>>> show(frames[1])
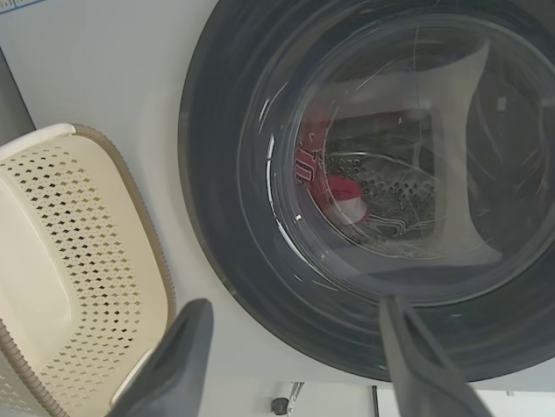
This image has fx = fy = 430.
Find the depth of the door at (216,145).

0.402 meters

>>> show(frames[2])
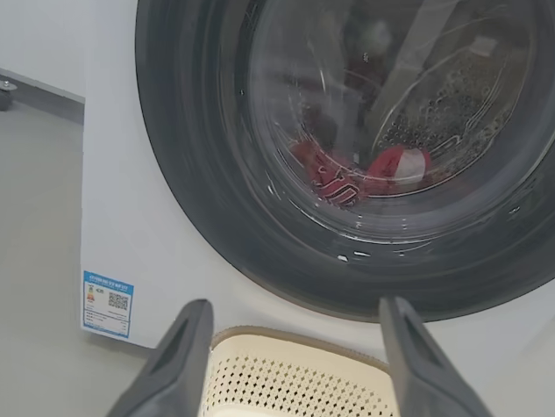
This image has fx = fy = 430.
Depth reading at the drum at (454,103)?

0.447 meters

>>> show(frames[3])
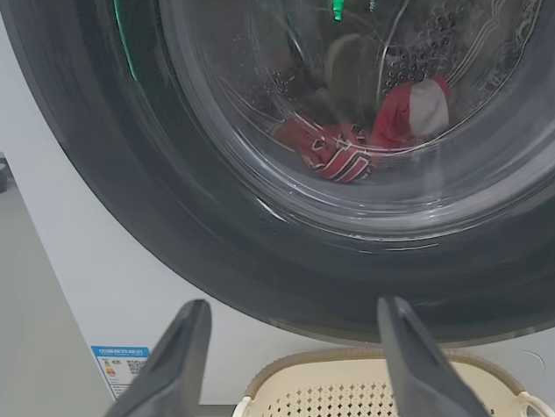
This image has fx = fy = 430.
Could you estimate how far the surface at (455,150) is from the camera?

0.359 meters

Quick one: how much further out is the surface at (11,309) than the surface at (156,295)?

0.265 meters

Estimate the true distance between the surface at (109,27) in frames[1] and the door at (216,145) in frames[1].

0.144 meters

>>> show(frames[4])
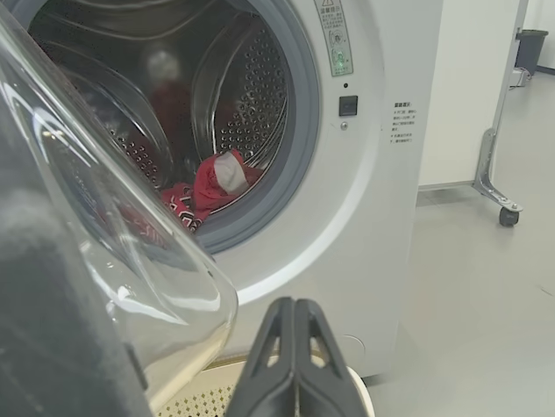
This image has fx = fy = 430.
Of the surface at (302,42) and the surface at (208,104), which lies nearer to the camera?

The surface at (302,42)

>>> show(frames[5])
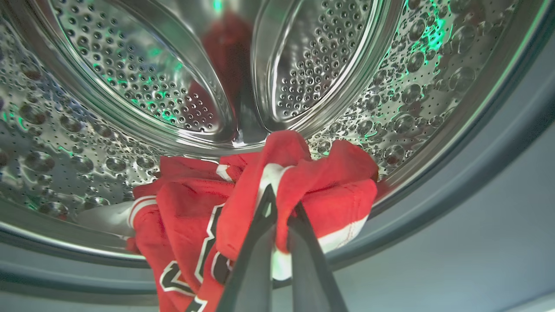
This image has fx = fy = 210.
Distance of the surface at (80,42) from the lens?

0.257 meters

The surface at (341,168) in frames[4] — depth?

0.489 meters

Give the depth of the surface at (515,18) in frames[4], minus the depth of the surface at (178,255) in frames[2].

0.538 meters

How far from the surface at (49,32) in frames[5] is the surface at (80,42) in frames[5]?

0.031 meters

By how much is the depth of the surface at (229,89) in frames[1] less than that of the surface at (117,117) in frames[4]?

0.339 meters

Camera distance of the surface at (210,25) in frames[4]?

0.661 meters

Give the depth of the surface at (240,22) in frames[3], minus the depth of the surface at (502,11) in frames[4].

-0.681 meters

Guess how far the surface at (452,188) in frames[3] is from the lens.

0.347 meters

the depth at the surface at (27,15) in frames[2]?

0.923 meters

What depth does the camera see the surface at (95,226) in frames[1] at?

0.478 meters

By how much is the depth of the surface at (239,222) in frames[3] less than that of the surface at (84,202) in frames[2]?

0.142 meters

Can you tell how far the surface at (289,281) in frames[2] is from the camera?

0.443 meters

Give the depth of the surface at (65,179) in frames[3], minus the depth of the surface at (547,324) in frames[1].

-0.051 meters

